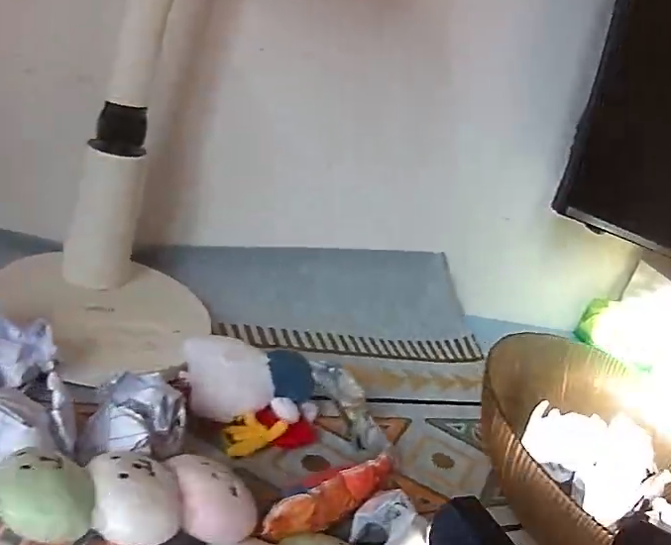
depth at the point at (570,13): 21.4 inches
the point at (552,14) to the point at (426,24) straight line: 5.9 inches
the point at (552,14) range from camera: 21.1 inches
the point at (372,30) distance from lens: 18.9 inches
